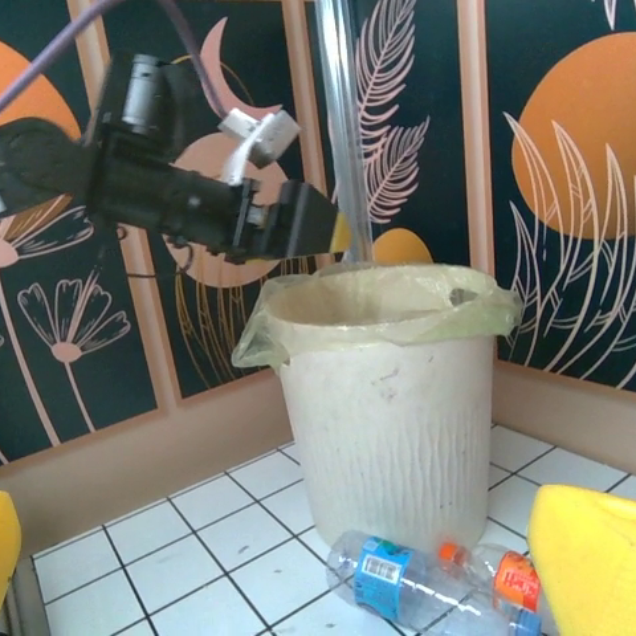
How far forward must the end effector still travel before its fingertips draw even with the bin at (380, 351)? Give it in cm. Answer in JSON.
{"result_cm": 35.8}
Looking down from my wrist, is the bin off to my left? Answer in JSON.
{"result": false}
